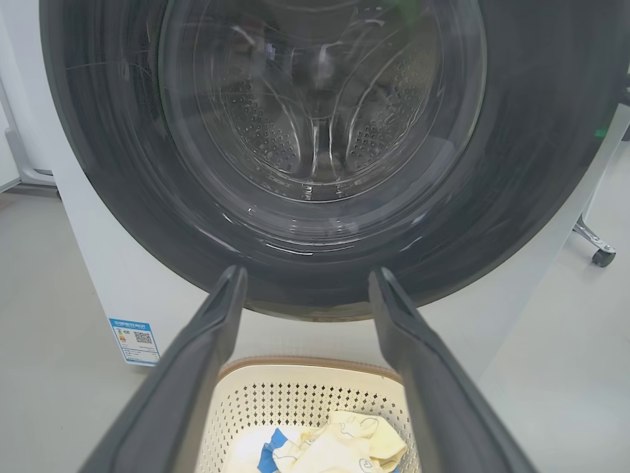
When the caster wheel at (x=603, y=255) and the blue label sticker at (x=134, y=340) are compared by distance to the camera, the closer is the blue label sticker.
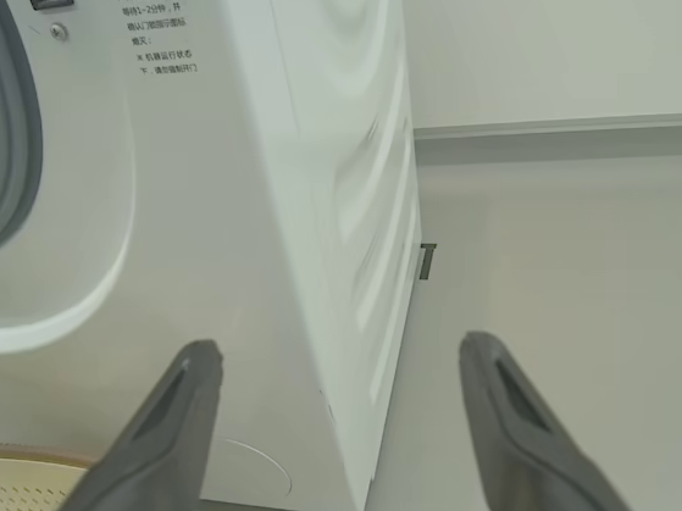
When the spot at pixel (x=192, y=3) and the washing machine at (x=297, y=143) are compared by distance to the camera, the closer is the spot at pixel (x=192, y=3).
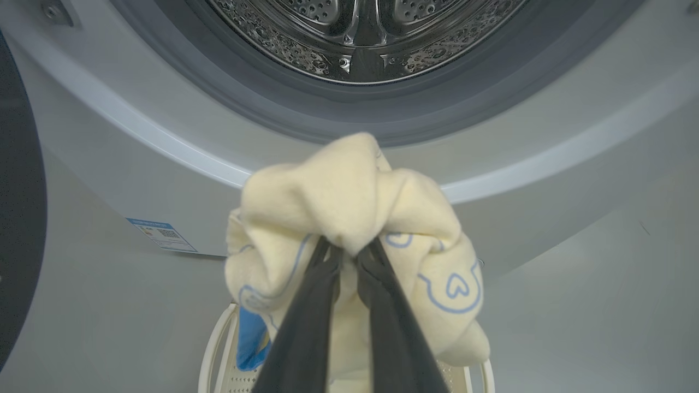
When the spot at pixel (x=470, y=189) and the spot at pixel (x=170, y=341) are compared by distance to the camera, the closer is the spot at pixel (x=470, y=189).
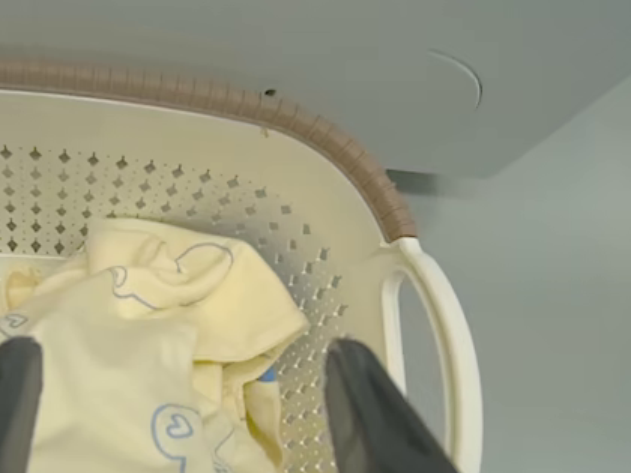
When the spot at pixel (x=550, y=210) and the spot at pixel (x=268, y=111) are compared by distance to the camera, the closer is the spot at pixel (x=268, y=111).
